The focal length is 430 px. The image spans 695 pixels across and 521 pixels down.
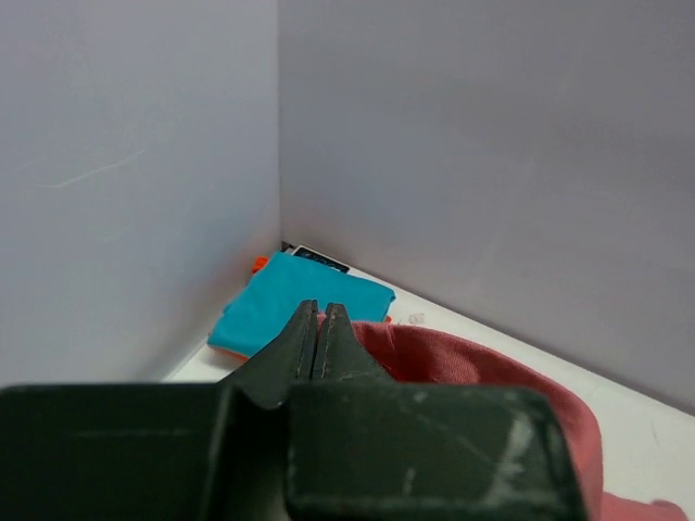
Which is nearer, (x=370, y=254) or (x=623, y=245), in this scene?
(x=623, y=245)

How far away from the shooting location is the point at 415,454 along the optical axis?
0.031 m

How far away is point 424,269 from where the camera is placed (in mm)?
738

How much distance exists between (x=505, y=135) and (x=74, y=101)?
476mm

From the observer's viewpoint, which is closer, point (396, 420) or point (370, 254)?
point (396, 420)

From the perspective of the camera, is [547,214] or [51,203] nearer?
[51,203]

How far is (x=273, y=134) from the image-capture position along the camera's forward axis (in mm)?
680

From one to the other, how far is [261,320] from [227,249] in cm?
14.1

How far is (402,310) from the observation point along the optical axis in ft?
2.457

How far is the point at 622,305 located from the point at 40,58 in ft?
2.385

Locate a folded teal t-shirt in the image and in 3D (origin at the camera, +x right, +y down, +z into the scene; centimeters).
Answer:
[261, 309], at (-11.7, 6.8, 64.1)

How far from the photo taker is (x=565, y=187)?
0.543 meters

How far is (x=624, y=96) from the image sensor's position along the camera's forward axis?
0.456 metres

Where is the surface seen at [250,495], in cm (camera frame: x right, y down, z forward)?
(-1.1, 2.9, 5.3)

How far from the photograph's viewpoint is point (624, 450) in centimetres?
59.5

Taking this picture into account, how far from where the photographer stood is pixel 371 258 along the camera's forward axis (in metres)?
0.782

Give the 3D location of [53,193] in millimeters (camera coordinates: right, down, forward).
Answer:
(-262, -65, 387)

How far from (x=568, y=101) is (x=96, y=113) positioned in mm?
500
